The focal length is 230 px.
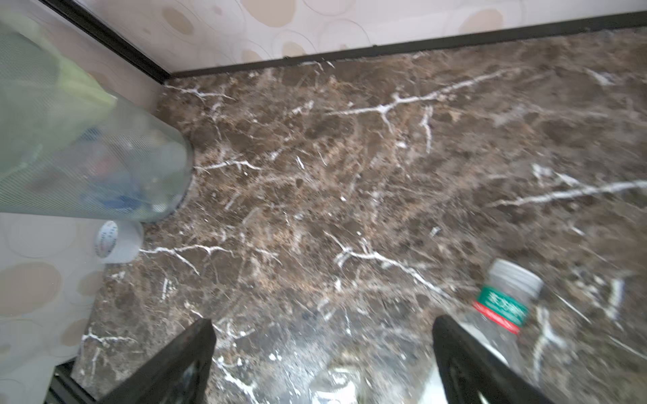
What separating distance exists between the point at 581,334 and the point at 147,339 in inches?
26.18

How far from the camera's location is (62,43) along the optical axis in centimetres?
48.8

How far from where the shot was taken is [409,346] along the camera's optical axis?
284mm

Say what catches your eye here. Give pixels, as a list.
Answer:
- white-labelled clear plastic bottle (504, 304)

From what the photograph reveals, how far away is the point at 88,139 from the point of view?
331 millimetres

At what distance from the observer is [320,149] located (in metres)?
0.392

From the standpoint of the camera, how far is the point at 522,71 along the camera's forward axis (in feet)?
0.992

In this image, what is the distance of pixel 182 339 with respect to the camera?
79 millimetres

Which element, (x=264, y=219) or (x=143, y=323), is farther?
(x=143, y=323)

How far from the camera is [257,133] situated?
0.453 m

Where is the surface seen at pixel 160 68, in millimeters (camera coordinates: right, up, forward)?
(-454, 343, 631)

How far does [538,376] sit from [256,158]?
48.0 centimetres

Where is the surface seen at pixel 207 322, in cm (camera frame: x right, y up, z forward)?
(-4.8, -4.7, 9.3)

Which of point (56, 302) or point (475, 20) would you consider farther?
point (56, 302)

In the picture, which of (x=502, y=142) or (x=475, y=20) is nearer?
(x=502, y=142)

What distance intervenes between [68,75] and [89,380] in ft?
1.880

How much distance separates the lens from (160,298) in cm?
45.7

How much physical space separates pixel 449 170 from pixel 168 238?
54.4cm
